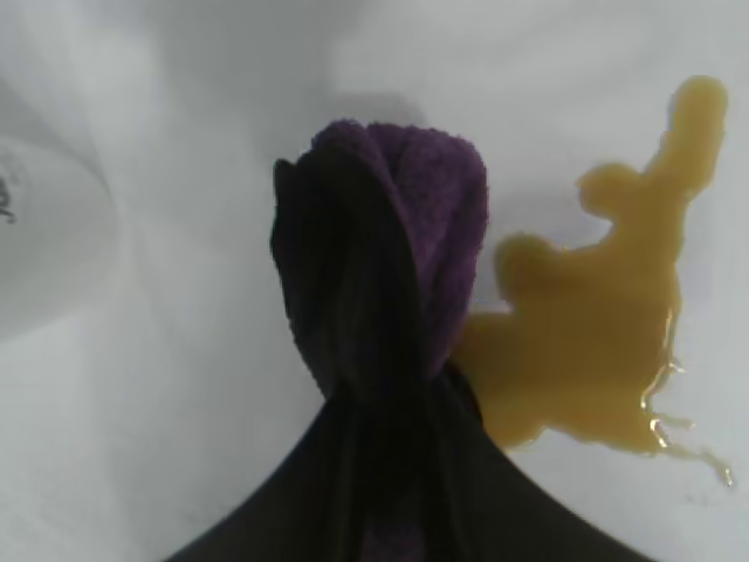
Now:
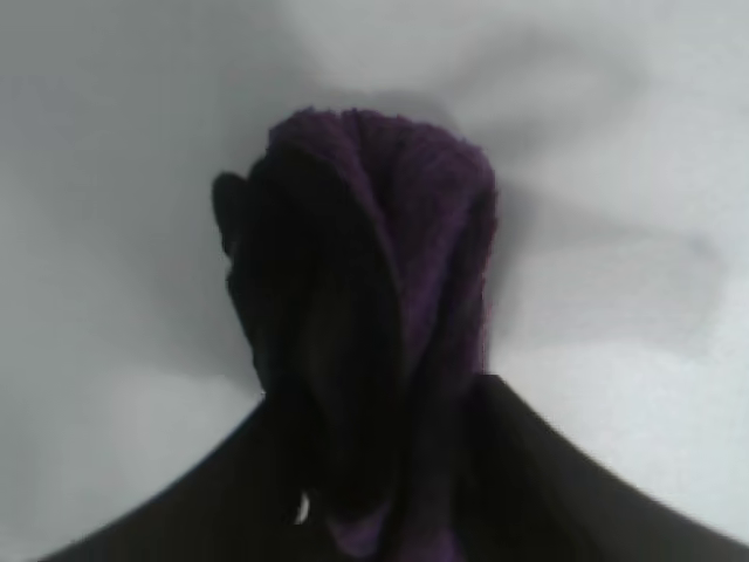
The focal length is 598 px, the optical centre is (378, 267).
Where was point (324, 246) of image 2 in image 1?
moved
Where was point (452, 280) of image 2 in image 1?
moved
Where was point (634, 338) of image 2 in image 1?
out of view
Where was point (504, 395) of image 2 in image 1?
on the gripper
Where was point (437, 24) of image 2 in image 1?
out of view
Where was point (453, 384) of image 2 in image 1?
moved
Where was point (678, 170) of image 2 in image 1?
out of view
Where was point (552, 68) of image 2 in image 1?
out of view
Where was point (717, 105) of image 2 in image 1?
out of view
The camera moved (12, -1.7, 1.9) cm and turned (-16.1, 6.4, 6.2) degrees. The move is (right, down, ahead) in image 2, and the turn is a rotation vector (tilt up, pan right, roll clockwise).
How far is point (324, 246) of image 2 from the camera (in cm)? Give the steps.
Same point in image 1: it moved, so can't triangulate
Depth ≈ 10.4 cm
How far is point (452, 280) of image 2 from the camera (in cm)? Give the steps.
Same point in image 1: it moved, so can't triangulate
Depth ≈ 10.7 cm
